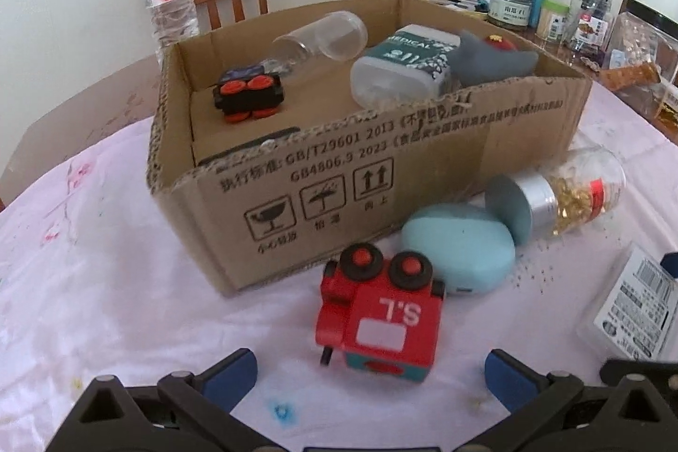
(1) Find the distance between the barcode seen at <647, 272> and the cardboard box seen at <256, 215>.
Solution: 8.7 in
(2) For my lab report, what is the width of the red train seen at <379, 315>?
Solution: 1.9 in
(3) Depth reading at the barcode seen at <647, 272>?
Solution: 6.5 in
